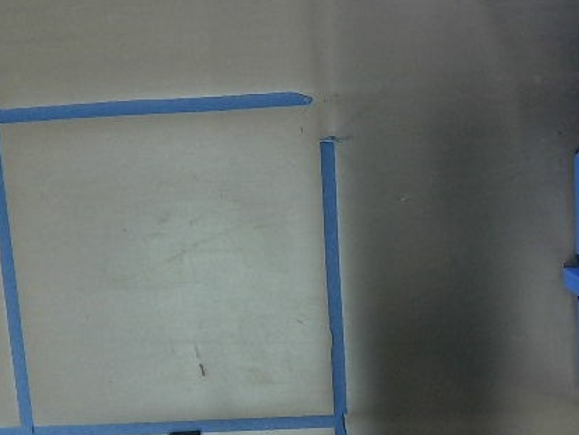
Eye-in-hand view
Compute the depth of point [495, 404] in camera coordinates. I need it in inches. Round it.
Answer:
18 in
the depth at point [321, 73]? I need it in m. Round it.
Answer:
0.45 m
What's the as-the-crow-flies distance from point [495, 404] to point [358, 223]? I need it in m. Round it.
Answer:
0.17 m
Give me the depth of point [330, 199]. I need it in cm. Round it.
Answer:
46 cm
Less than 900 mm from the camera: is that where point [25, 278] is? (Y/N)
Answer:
Y
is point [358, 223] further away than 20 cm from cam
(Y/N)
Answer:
Y
